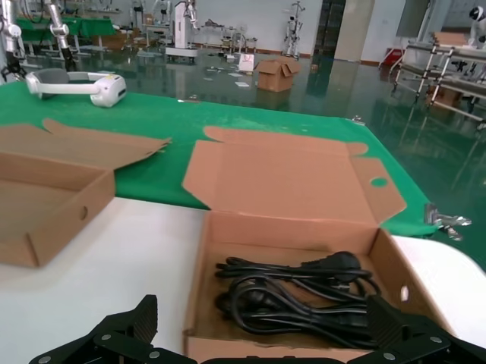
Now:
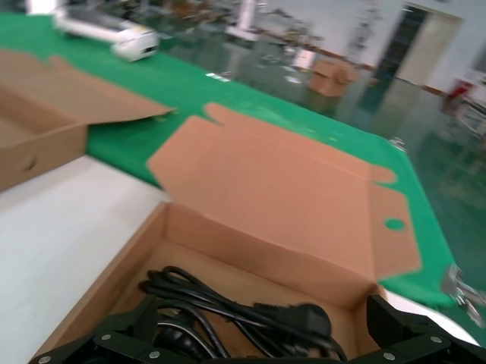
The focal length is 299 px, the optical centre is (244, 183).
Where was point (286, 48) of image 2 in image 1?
[227, 56]
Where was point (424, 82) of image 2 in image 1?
[360, 57]
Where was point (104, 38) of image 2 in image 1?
[81, 92]
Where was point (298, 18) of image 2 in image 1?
[229, 26]
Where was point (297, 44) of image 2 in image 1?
[235, 49]
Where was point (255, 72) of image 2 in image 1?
[205, 85]
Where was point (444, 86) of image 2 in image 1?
[379, 57]
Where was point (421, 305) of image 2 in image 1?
[414, 237]
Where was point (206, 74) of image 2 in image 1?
[178, 101]
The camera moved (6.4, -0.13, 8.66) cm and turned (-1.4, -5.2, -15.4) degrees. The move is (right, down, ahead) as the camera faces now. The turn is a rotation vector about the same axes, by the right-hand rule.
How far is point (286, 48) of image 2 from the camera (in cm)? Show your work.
In image 1: (227, 56)
Lens distortion: small
Corrected for the turn = (227, 56) rotated by (1.4, 5.2, 15.4) degrees = (290, 51)
Parallax in x = 290 - 286 = 4 px, too small to triangulate
Depth ~ 569.6 cm
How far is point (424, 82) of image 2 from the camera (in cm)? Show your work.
In image 1: (360, 57)
Lens distortion: small
Corrected for the turn = (360, 57) rotated by (1.4, 5.2, 15.4) degrees = (426, 84)
Parallax in x = 426 - 424 = 2 px, too small to triangulate
Depth ~ 529.7 cm
